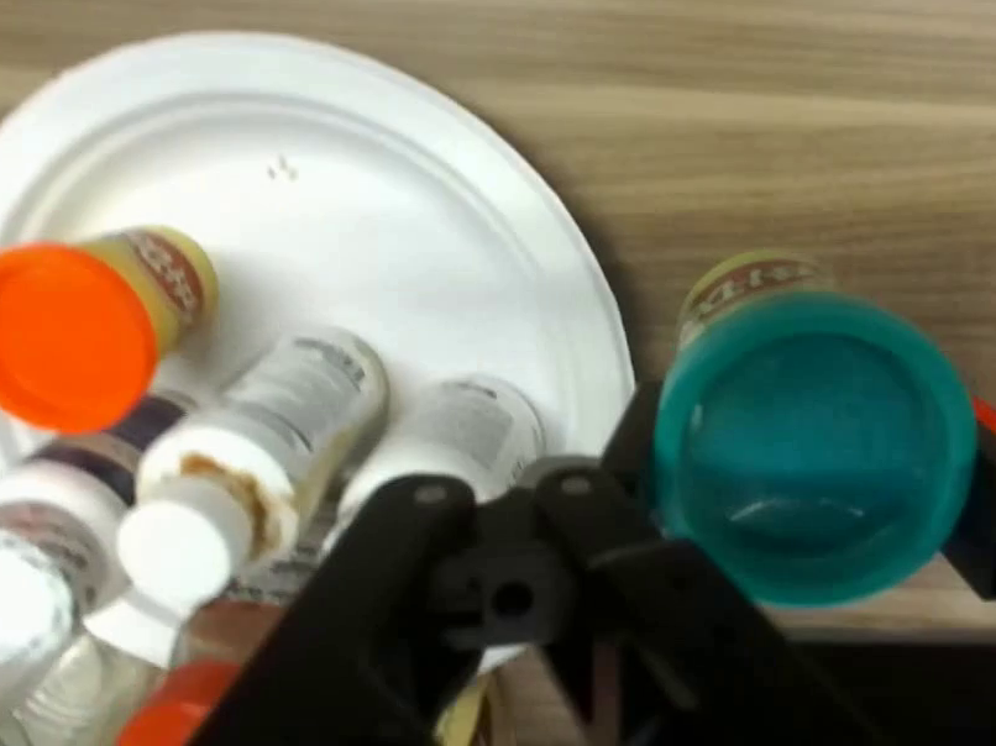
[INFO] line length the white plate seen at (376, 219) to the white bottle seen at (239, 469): 9 centimeters
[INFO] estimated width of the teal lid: 5 centimeters
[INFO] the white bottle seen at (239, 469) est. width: 4 centimeters
